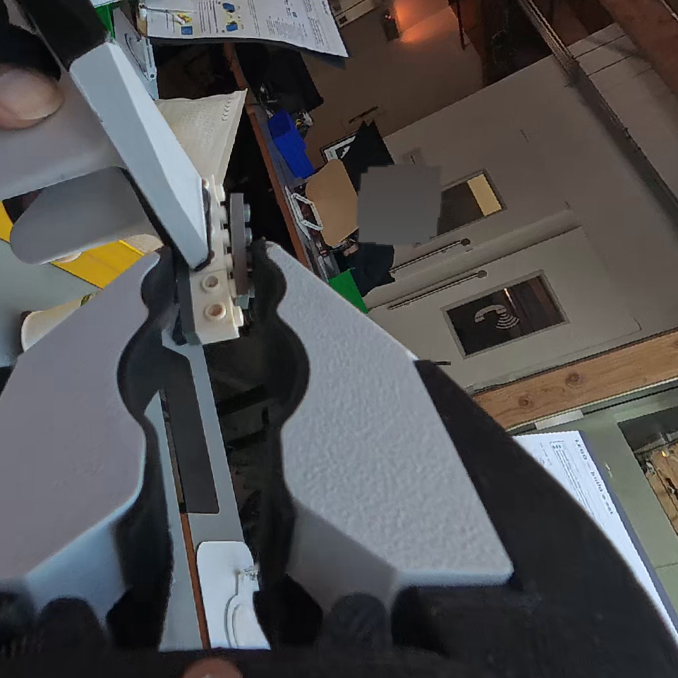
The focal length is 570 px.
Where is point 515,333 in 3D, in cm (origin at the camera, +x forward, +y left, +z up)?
(503.9, -130.9, 9.6)

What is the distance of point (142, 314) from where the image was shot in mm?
102

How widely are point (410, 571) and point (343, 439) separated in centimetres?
2.0

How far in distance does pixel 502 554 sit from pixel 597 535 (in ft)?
0.041

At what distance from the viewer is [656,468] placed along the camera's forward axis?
4634 mm

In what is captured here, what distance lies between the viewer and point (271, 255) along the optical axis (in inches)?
4.91

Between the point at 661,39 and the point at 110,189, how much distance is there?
5.504 meters

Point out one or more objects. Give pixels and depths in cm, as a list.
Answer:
- small cream-and-grey lego assembly (223, 282): 13.7 cm

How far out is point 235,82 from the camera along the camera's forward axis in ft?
8.530

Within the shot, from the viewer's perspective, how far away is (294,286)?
115 millimetres

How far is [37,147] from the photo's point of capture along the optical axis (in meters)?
0.136

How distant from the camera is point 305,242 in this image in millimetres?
2325

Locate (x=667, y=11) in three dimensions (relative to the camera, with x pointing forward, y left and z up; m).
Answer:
(4.660, -2.310, 2.475)

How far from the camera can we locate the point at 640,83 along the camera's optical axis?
16.996ft
